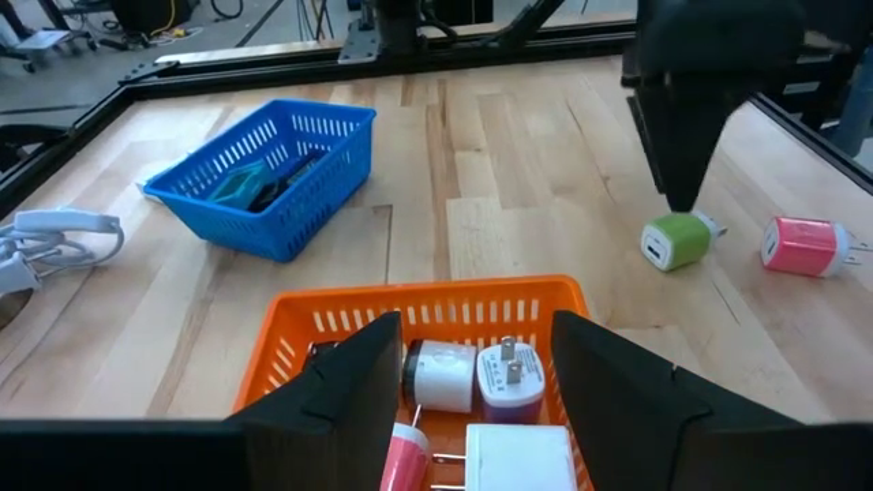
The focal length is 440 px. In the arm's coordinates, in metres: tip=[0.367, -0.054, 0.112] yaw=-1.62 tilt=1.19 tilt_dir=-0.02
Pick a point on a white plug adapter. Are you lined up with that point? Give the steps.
White plug adapter: pixel (520, 454)
Going straight down, the gripper lands at: (485, 476)
Gap right in the picture ≈ 0.015 m
Gap up in the picture ≈ 0.009 m
Picture right, in the arm's axes = (cos(yaw), sin(yaw)) = (cos(-1.62), sin(-1.62)) = (-0.049, -0.999)
Picture up, in the arm's axes = (-sin(yaw), cos(yaw)) = (0.999, -0.049)
Move = gap right * picture right + gap up * picture up = 0.015 * (-0.049, -0.999) + 0.009 * (0.999, -0.049) = (0.008, -0.015) m
Target = tip + move = (0.367, -0.054) + (0.008, -0.015) = (0.375, -0.069) m
Distance to move = sqrt(0.008^2 + (-0.015)^2) = 0.017 m
Lined up (within 0.02 m)? 0.017 < 0.02, so yes
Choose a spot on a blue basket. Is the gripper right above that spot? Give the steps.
Blue basket: pixel (292, 128)
Going straight down, the gripper lands at: (485, 476)
Gap right in the picture ≈ -0.157 m
Gap up in the picture ≈ 0.312 m
Picture right, in the arm's axes = (cos(yaw), sin(yaw)) = (cos(-1.62), sin(-1.62)) = (-0.049, -0.999)
Picture up, in the arm's axes = (-sin(yaw), cos(yaw)) = (0.999, -0.049)
Move = gap right * picture right + gap up * picture up = -0.157 * (-0.049, -0.999) + 0.312 * (0.999, -0.049) = (0.319, 0.142) m
Target = tip + move = (0.367, -0.054) + (0.319, 0.142) = (0.686, 0.088) m
Distance to move = sqrt(0.319^2 + 0.142^2) = 0.349 m
Lined up (within 0.02 m)? 0.349 >= 0.02, so no
